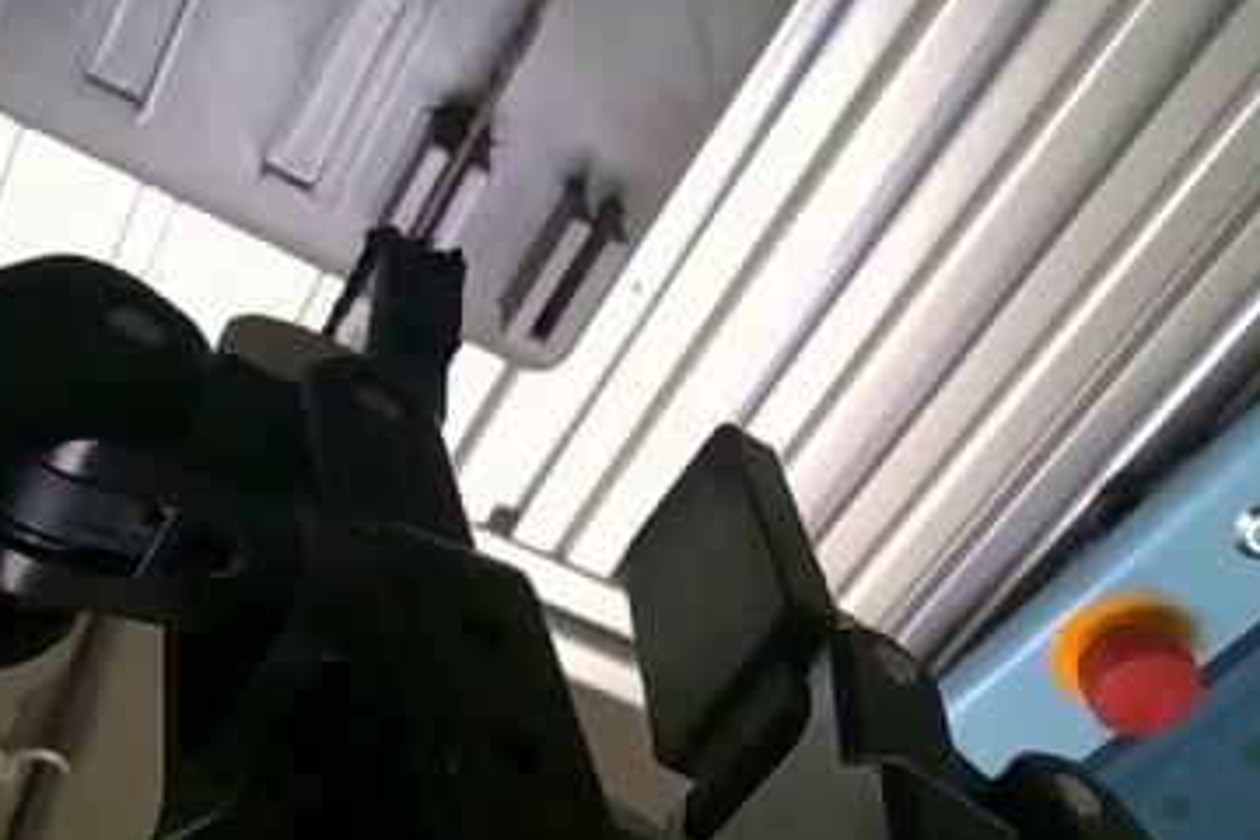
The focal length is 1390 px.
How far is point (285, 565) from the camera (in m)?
0.104
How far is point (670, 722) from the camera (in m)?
0.132
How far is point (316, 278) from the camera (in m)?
0.348
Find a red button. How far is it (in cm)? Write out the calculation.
Location: (1135, 673)
Endpoints: (1114, 628), (1165, 728)
Span in pixels = sqrt((1165 - 1114)^2 + (728 - 628)^2) = 112 px
True span ≈ 3.0 cm
Depth = focal length * true span / span in pixels = 1390 * 3.0 / 112 = 37.2 cm
